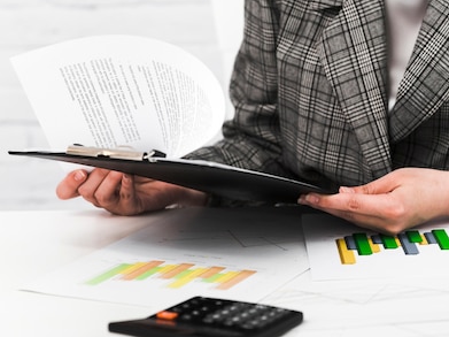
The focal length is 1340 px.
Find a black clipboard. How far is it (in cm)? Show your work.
Location: (185, 174)
Endpoints: (8, 151), (330, 192)
Span in the image = sqrt((330 - 8)**2 + (192 - 151)**2) = 325 px
Physical span ~ 28.0 cm
Distance = focal length * physical span / span in the image = 1340 * 28.0 / 325 = 115.4 cm
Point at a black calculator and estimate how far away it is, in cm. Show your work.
Location: (214, 324)
Endpoints: (108, 327), (301, 320)
Span in the image = sqrt((301 - 108)**2 + (327 - 320)**2) = 193 px
Physical span ~ 13.7 cm
Distance = focal length * physical span / span in the image = 1340 * 13.7 / 193 = 95.1 cm
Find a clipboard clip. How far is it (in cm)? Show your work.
Location: (114, 152)
Endpoints: (67, 150), (165, 155)
Span in the image = sqrt((165 - 67)**2 + (155 - 150)**2) = 98 px
Physical span ~ 8.6 cm
Distance = focal length * physical span / span in the image = 1340 * 8.6 / 98 = 117.6 cm
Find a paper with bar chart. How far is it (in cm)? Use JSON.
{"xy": [428, 249], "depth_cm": 116.5}
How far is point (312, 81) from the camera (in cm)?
145.4
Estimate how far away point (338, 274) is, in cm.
109.7
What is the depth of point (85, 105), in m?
1.235
